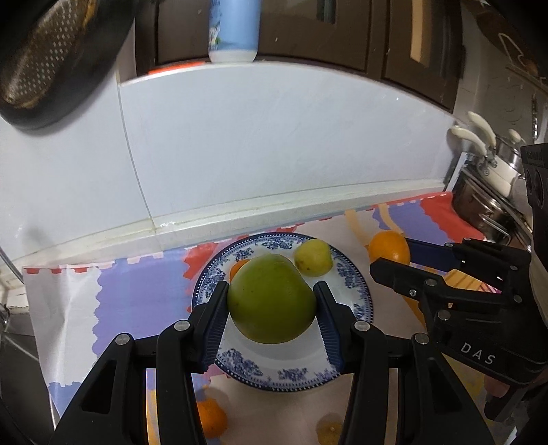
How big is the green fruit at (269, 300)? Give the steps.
Physical span ≈ 3.9 cm
Edge pixels: (235, 325), (302, 277)
Apparent span = √((302 - 235)² + (325 - 277)²) = 82 px
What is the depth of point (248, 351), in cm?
19.2
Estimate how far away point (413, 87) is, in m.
0.293
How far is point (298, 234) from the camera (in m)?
0.310
